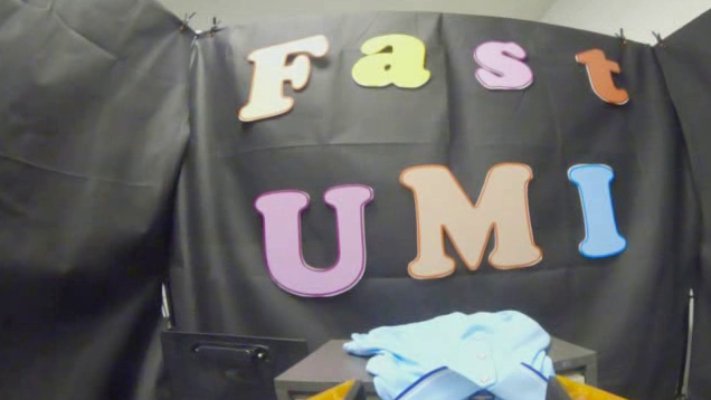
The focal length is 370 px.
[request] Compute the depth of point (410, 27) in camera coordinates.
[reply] 39.6 inches
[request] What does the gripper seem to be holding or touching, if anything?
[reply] Apparently a light blue shirt
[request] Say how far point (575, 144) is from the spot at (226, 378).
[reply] 41.8 inches
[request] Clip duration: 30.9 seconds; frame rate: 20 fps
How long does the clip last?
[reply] The clip lasts 30.9 seconds.
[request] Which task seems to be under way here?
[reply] The gripper seems to be handling or moving a piece of clothing.
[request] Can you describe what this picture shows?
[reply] A bundled light blue shirt sits between yellow gripper fingers, in front of a dark box and a black curtain with colourful letters spelling "Fast UMI".
